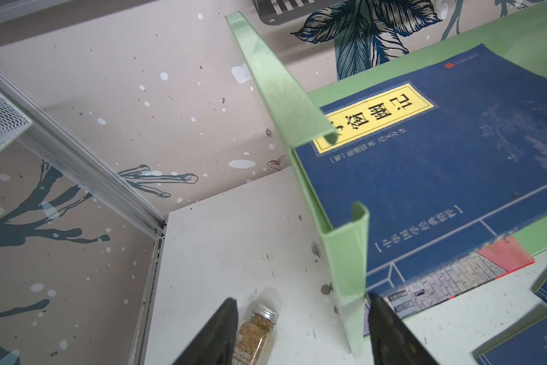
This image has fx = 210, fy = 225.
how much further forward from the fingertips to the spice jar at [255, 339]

4.6 in

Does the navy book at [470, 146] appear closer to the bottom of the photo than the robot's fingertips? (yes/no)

no

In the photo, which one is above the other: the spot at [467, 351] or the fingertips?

the fingertips

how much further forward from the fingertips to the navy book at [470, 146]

2.6 in

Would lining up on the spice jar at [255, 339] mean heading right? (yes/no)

no

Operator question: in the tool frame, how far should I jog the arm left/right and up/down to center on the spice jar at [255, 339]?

2.5 in left, then 9.0 in down

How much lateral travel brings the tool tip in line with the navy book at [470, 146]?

4.2 in right

